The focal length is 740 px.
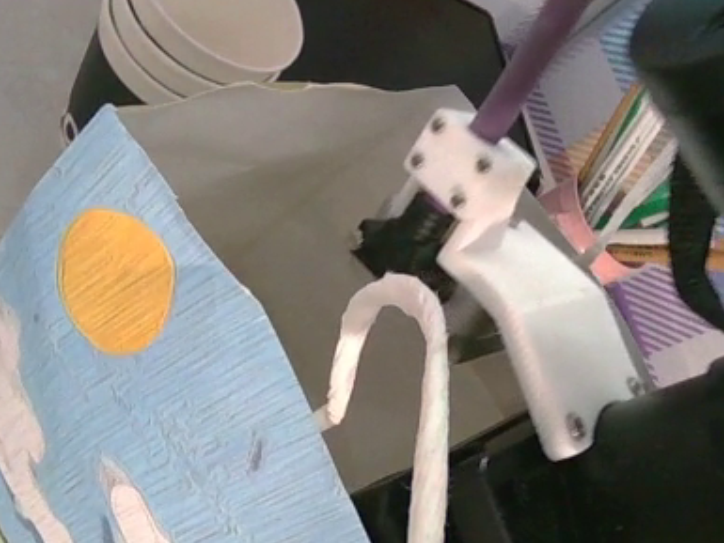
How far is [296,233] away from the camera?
0.828ft

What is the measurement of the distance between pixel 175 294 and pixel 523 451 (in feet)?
0.242

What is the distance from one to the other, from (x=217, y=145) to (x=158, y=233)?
53 mm

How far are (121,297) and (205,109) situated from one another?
4.8 cm

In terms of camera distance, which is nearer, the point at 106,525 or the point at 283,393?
the point at 283,393

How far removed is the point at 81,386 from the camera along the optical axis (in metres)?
0.161

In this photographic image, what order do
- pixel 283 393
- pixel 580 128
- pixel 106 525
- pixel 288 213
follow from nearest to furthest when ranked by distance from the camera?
pixel 283 393 < pixel 106 525 < pixel 288 213 < pixel 580 128

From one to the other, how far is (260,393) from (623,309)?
2.485 ft

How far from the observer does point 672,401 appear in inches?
5.70

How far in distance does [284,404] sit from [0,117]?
0.372 metres

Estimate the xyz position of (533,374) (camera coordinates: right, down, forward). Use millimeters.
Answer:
(36, 22, 152)

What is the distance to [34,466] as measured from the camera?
0.186 meters

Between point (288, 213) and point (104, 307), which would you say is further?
point (288, 213)

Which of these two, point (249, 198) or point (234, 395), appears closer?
point (234, 395)

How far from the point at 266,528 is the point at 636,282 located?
74.6 cm

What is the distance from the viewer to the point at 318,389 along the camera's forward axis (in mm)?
276

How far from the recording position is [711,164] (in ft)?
0.298

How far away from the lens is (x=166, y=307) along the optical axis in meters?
0.140

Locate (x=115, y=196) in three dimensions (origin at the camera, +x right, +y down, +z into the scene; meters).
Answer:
(-0.045, -0.014, 0.141)

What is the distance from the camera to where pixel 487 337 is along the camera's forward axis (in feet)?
0.591

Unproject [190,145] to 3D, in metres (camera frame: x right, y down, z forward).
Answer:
(-0.039, -0.029, 0.177)

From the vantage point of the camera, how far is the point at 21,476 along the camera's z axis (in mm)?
194

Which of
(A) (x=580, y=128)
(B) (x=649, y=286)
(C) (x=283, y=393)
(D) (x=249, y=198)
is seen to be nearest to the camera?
(C) (x=283, y=393)
